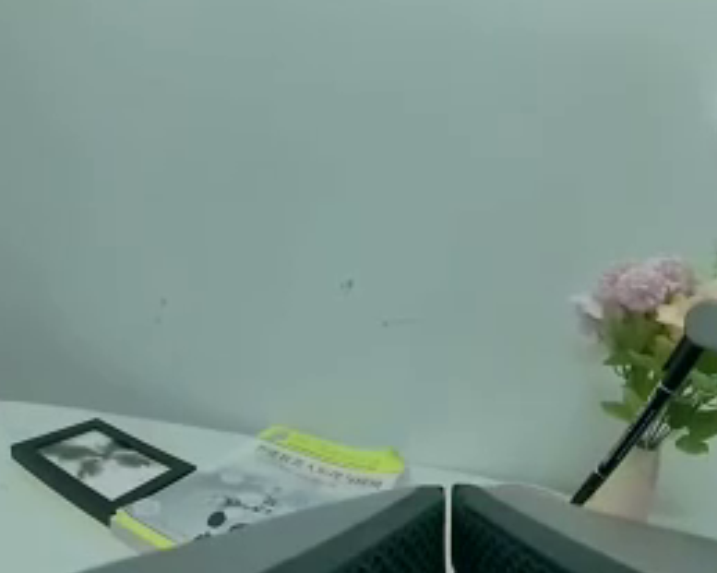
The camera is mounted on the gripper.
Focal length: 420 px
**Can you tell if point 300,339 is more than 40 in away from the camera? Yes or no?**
no

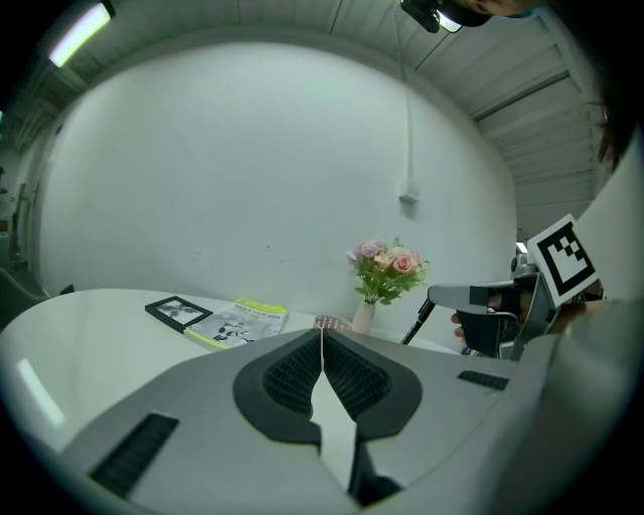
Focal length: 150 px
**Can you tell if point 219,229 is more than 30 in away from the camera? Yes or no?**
no

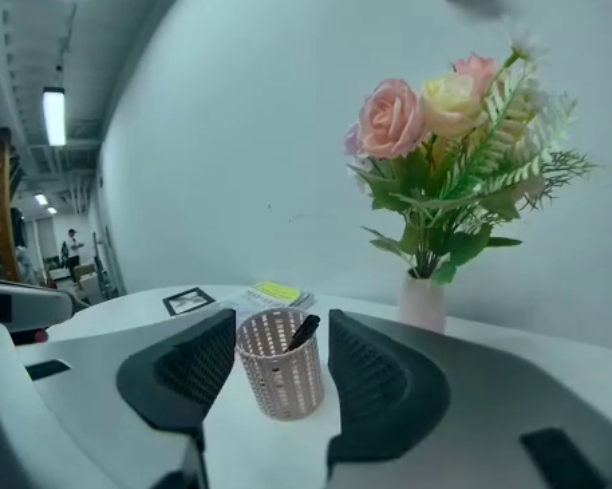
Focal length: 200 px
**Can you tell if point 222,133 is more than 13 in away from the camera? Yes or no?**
yes

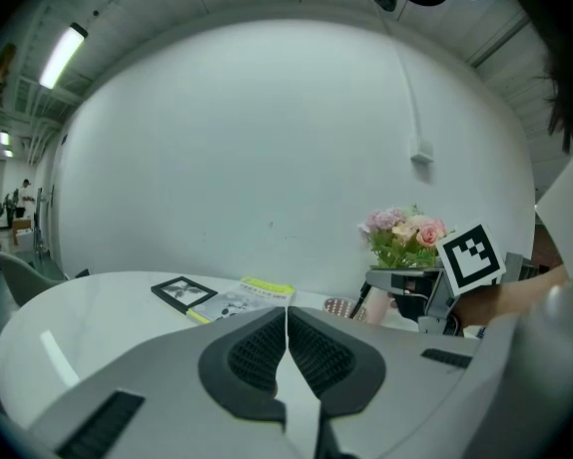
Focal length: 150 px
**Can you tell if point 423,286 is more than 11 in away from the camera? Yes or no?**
no

